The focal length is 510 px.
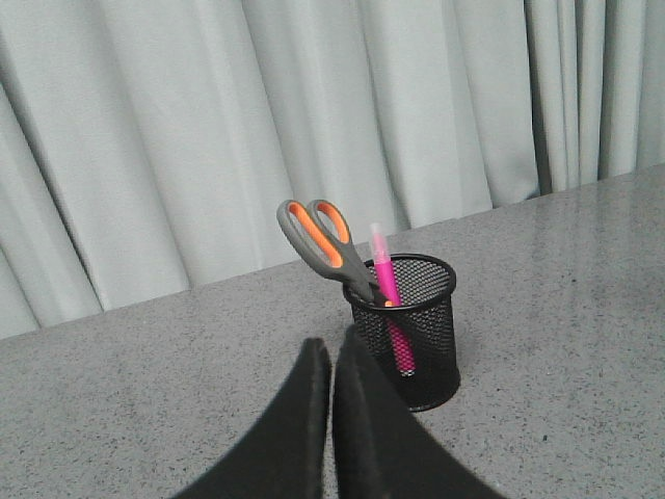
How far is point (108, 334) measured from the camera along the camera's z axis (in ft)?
1.919

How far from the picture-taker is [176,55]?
0.583 m

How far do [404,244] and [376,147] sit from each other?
0.449 feet

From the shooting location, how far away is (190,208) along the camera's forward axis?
65.3cm

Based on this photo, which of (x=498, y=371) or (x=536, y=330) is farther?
(x=536, y=330)

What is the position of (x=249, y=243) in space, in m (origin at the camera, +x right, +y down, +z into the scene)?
(-0.108, 0.019, 0.663)

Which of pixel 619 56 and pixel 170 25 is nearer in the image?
pixel 170 25

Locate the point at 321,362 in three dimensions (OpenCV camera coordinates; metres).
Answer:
(-0.002, 0.025, 0.098)

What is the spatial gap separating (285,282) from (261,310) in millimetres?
64

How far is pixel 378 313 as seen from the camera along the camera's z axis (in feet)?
1.233

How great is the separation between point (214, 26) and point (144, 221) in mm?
238

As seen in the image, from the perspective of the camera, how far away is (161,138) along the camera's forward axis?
0.618 metres

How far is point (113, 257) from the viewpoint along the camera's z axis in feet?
2.014

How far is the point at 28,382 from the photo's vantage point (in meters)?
0.520

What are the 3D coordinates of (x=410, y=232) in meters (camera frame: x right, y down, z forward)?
(0.110, 0.005, 0.723)

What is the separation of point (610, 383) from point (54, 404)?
0.483 m

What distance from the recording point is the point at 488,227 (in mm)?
702

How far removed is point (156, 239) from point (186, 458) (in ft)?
0.983

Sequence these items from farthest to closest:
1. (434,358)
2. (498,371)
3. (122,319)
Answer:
1. (122,319)
2. (498,371)
3. (434,358)

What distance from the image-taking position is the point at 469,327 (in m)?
0.497

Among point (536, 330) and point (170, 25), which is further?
point (170, 25)

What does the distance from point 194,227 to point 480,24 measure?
0.465 m

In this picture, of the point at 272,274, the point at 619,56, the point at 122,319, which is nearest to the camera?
the point at 122,319
